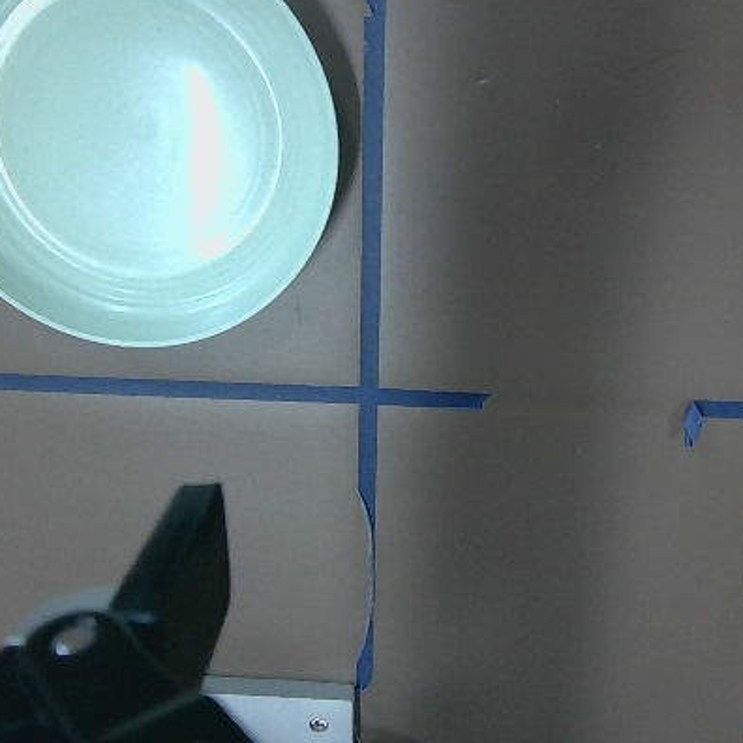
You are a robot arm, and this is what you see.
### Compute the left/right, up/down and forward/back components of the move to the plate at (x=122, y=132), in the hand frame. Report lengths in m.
0.158 to the left / 0.059 up / 0.264 forward

